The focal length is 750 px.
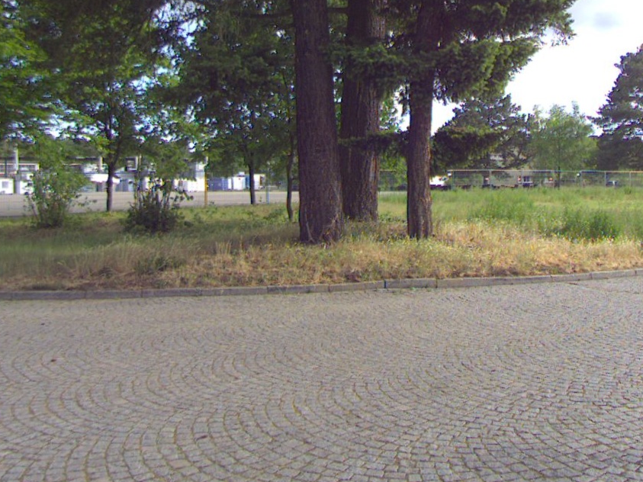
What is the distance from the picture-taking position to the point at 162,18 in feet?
53.2

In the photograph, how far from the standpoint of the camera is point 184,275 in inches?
444

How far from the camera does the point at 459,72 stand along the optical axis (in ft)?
38.9

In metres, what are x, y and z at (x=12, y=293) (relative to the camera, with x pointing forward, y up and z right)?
(10.93, -0.71, -4.44)

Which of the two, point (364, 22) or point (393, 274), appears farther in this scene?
point (364, 22)

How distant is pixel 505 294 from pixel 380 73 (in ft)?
13.8

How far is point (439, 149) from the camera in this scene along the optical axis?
46.9 ft

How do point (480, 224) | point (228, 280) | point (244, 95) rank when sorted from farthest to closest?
point (480, 224) > point (244, 95) > point (228, 280)

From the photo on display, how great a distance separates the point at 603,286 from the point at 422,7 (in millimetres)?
5832

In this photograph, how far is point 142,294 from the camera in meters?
10.5

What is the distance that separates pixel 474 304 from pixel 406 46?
612cm

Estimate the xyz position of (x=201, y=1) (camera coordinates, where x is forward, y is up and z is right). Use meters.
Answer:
(15.79, 4.93, -2.57)

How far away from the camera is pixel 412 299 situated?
30.9 ft

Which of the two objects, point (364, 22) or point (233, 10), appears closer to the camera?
point (364, 22)

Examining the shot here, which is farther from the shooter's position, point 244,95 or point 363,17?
point 363,17

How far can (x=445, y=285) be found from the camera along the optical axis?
11049 millimetres

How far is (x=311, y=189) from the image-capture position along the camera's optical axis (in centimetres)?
1288

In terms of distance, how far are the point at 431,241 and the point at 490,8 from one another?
12.6ft

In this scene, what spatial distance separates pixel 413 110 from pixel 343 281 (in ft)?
12.6

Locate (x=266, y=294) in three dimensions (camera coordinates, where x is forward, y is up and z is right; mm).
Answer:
(10317, -678, -745)

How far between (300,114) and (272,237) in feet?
6.82

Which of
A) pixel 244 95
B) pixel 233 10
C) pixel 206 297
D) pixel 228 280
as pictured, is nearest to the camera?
pixel 206 297

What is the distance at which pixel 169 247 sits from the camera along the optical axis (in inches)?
473
